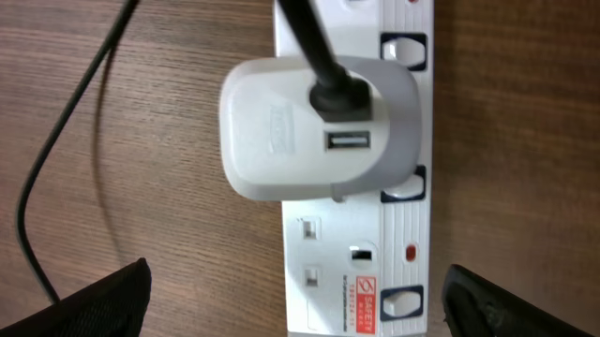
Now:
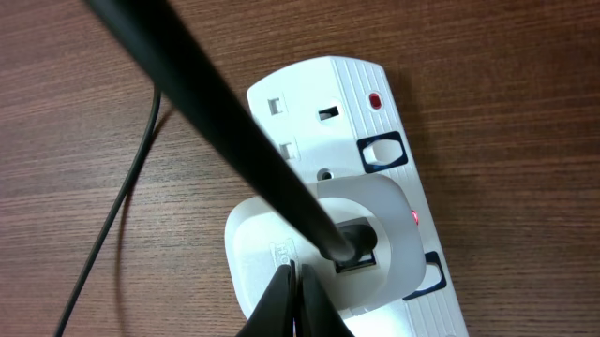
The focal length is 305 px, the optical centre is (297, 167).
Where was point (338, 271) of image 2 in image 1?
[330, 147]
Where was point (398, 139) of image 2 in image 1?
[424, 43]
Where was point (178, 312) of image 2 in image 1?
[160, 178]
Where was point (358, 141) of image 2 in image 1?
[382, 34]
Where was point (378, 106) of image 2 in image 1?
[414, 0]
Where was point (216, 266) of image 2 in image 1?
[203, 141]
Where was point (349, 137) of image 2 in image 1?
[373, 25]
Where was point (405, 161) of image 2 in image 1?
[424, 68]
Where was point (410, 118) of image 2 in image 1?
[441, 26]
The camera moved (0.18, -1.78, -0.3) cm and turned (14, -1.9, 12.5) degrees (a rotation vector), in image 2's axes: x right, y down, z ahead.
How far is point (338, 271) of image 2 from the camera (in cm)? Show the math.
Match in image 1: (330, 147)
Lens distortion: small
Corrected for the turn = (330, 147) rotated by (-14, 1.9, -12.5) degrees = (344, 214)
Shift in y = 214 - 271 = -57 px
Pixels from centre = 214 - 167 = 47 px
Depth = (focal length × move down - pixels from centre × move ahead) / shift = (305 × (-1.78) - 47 × (-0.3)) / (-57) = (-542.9 - (-14.1)) / (-57) = -528.8 / (-57) = 9.3 cm
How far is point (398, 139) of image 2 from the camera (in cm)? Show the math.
Match in image 1: (424, 43)
Lens distortion: small
Corrected for the turn = (424, 43) rotated by (-14, 1.9, -12.5) degrees = (406, 99)
Shift in y = 99 - 139 = -40 px
Pixels from centre = 99 - 167 = -68 px
Depth = (focal length × move down - pixels from centre × move ahead) / shift = (305 × (-1.78) - (-68) × (-0.3)) / (-40) = (-542.9 - 20.4) / (-40) = -563.3 / (-40) = 14.1 cm
